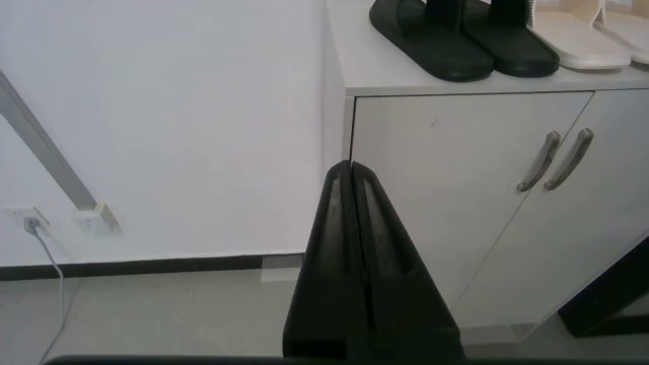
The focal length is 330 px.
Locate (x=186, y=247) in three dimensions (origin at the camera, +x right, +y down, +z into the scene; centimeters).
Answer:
(-40.7, 18.3, 98.3)

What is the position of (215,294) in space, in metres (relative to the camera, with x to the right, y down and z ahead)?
(-0.331, 0.336, 1.021)

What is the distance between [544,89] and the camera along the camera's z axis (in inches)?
14.13

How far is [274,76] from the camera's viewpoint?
2.110 ft

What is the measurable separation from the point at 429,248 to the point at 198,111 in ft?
1.734

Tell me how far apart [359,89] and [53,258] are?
108.6cm

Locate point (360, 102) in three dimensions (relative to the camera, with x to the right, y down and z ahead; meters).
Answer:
(0.041, -0.089, 0.345)

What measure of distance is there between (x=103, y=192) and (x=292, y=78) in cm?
55.5

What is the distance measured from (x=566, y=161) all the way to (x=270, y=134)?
1.768 feet

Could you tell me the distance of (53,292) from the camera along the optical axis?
3.272ft

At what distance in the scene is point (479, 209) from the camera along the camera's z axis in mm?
498

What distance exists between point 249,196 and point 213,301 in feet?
1.290

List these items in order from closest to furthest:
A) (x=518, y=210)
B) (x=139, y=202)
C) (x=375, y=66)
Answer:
1. (x=375, y=66)
2. (x=518, y=210)
3. (x=139, y=202)

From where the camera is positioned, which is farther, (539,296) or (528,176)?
(539,296)

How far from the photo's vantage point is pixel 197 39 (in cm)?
58.7

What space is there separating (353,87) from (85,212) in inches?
31.83

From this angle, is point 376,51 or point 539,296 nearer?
point 376,51

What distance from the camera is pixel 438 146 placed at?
1.308ft

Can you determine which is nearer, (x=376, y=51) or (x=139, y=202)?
(x=376, y=51)

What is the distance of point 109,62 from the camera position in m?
0.599

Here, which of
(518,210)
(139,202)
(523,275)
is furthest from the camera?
(139,202)

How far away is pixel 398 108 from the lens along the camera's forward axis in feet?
1.166

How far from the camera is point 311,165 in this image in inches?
31.34
